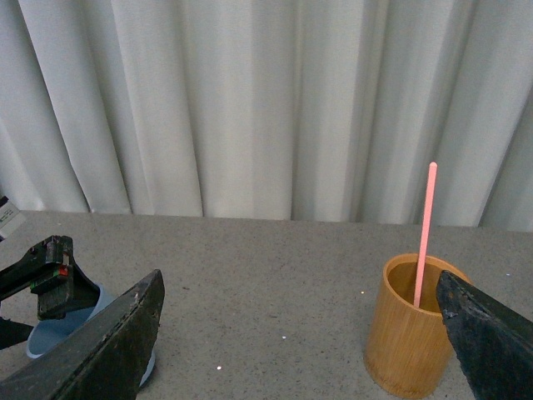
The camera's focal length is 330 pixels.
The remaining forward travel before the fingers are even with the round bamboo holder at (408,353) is 12 centimetres.
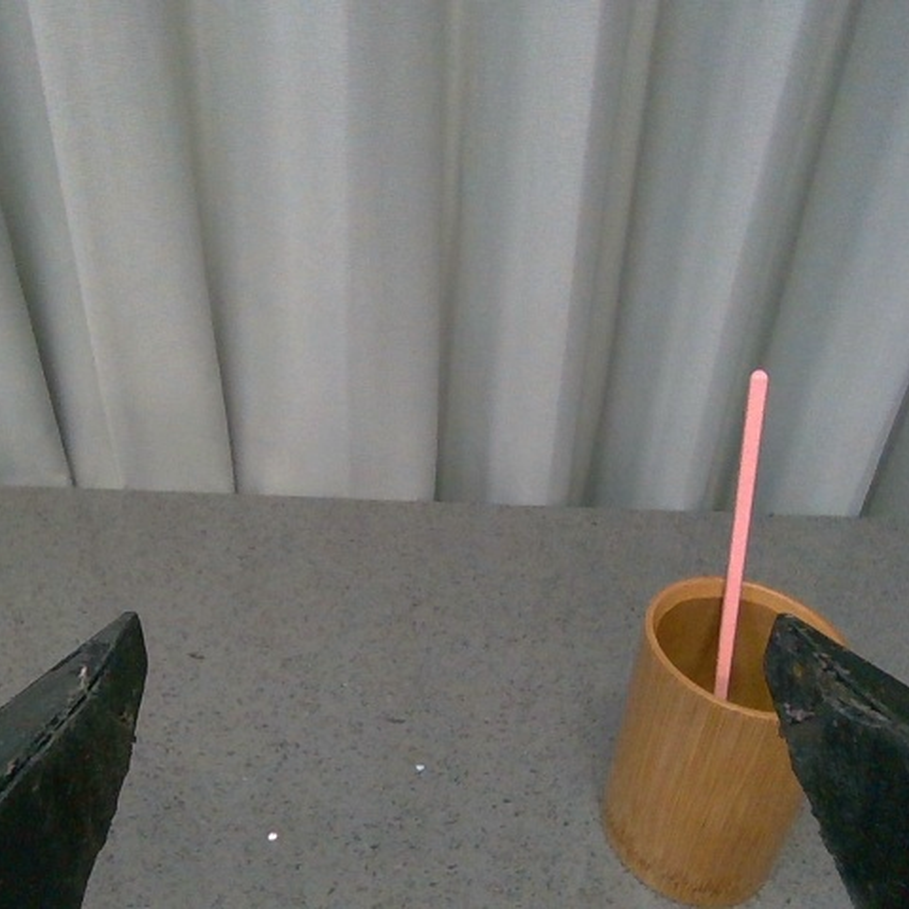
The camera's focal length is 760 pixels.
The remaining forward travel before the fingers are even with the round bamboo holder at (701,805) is 12 centimetres.
